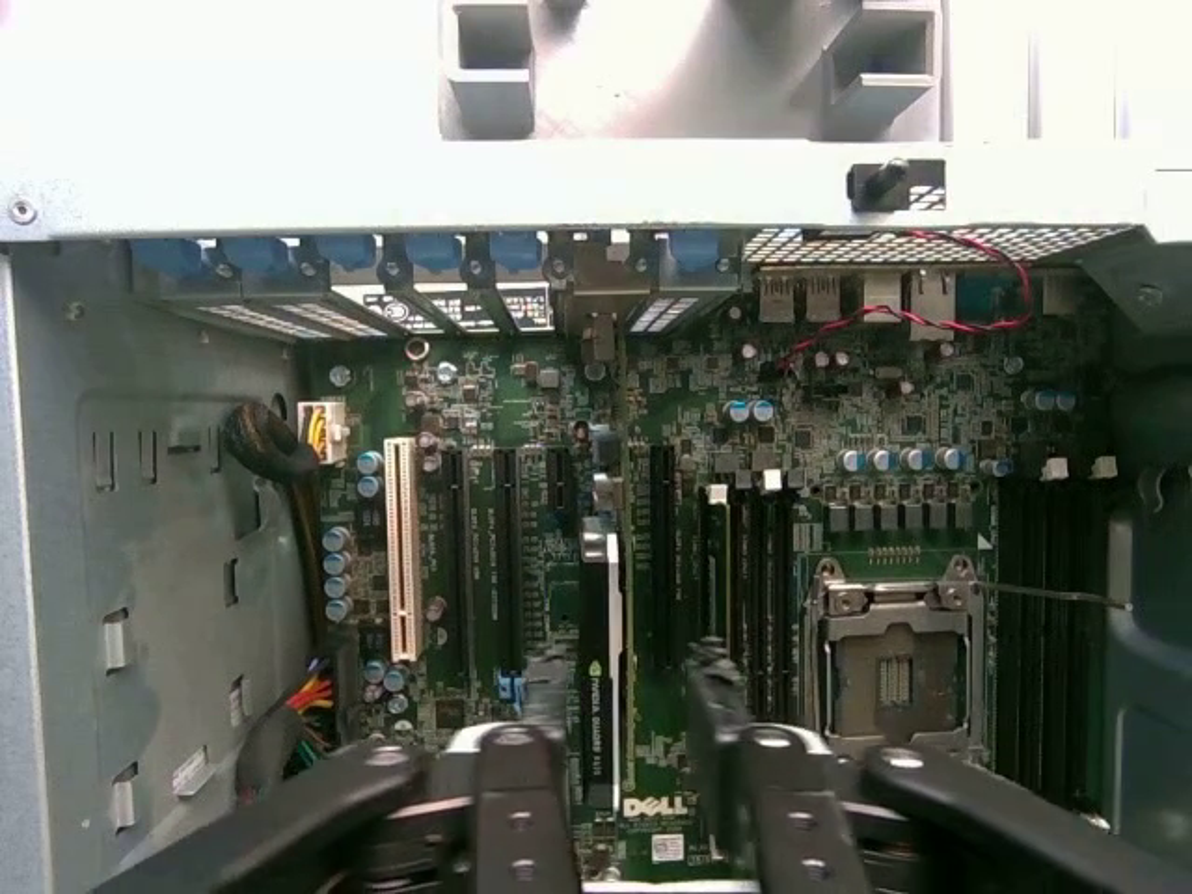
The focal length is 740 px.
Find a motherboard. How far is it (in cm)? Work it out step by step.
Location: (544, 433)
Endpoints: (329, 621), (1003, 546)
Size in pixels = √((1003 - 329)² + (621 - 546)²) = 678 px
Physical size ≈ 27.4 cm
Depth = focal length · physical size / size in pixels = 740 · 27.4 / 678 = 29.9 cm
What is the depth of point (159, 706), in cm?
18.9
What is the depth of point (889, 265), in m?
0.260
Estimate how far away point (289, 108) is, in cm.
29.6
